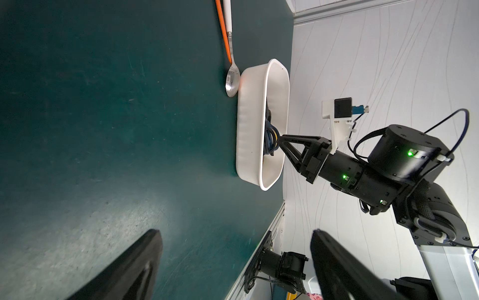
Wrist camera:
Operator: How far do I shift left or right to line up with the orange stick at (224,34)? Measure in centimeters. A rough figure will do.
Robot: To be in line with the orange stick at (224,34), the fingertips should slide 2 centimeters to the left.
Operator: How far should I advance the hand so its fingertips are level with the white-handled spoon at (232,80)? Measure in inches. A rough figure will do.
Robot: Along the tool axis, the white-handled spoon at (232,80) sits beyond the tool tip by 10 inches.
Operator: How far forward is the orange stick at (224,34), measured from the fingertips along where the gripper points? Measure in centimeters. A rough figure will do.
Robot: Depth-wise, along the approach, the orange stick at (224,34) lies in front of the fingers by 25 centimeters.
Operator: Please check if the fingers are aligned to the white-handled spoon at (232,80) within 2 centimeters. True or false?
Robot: false
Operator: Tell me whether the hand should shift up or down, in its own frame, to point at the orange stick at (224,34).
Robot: In the gripper frame, the vertical direction toward the orange stick at (224,34) is up.
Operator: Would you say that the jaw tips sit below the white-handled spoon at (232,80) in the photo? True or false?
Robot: True.
